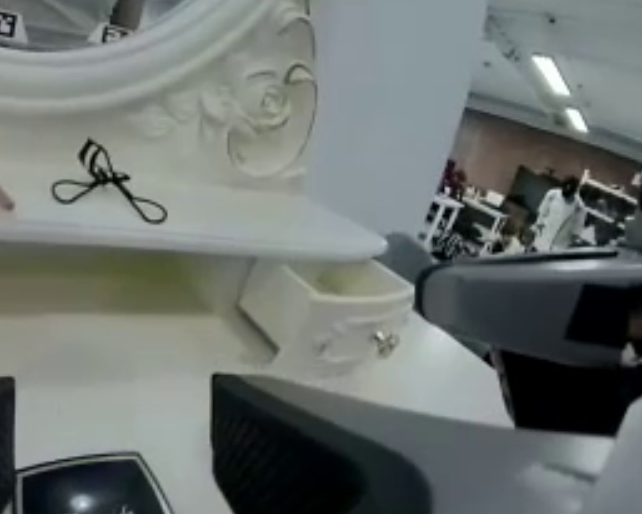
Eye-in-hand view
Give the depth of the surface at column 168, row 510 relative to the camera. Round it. Approx. 15cm.
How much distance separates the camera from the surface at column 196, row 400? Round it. Approx. 24cm.
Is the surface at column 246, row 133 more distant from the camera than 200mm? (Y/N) Y.
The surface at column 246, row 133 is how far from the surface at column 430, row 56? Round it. Approx. 44cm.
